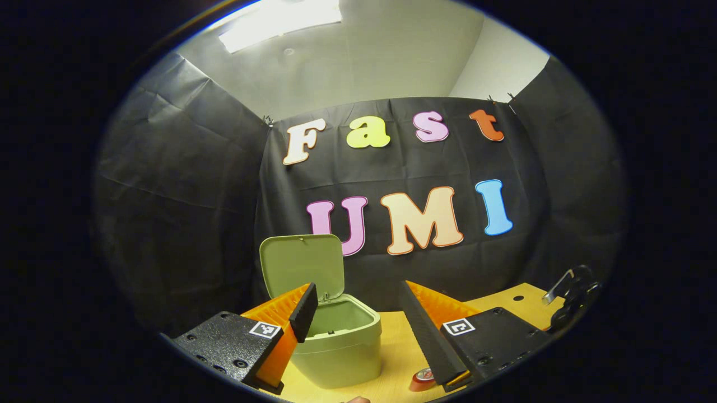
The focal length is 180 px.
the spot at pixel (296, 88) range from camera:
1.54 m.
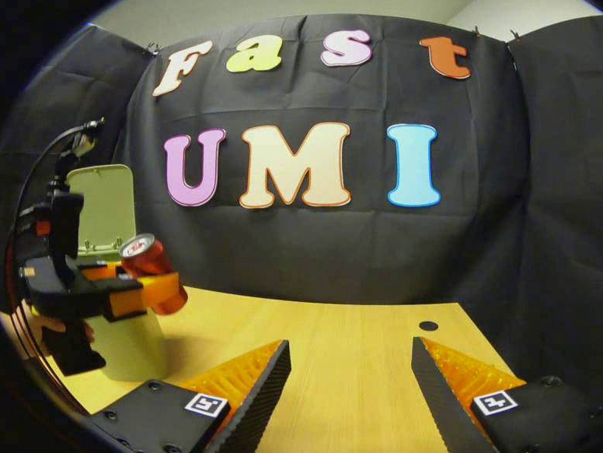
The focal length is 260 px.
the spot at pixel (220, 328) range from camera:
0.60 m.
